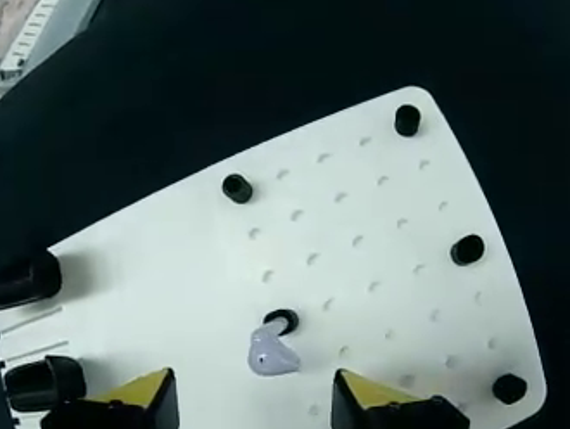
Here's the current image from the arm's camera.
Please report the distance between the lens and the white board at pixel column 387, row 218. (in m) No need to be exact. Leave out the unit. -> 0.15
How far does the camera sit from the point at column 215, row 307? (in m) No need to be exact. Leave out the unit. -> 0.15
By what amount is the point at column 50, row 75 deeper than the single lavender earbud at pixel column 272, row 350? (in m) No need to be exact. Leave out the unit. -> 0.13
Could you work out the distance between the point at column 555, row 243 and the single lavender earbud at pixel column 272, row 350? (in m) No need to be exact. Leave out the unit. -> 0.13
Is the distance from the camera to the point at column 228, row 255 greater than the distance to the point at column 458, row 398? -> Yes
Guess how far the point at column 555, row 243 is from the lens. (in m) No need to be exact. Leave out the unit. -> 0.13
